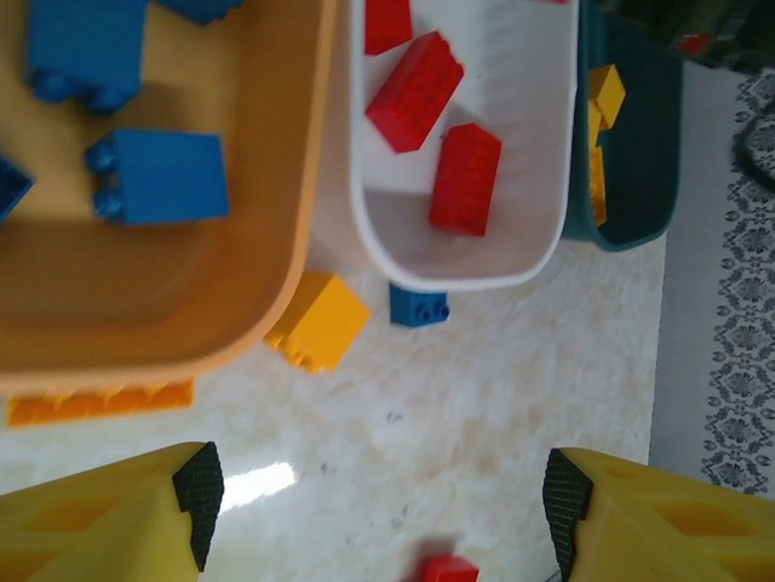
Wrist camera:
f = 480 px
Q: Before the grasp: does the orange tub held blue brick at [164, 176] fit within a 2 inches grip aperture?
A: yep
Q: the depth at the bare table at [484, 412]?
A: 36.8 centimeters
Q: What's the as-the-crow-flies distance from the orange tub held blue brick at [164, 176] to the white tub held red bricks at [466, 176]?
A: 18.1 centimeters
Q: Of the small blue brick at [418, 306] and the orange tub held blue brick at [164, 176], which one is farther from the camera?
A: the small blue brick
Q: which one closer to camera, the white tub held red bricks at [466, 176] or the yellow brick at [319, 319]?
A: the yellow brick
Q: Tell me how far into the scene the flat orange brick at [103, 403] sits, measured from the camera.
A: 17.9 centimeters
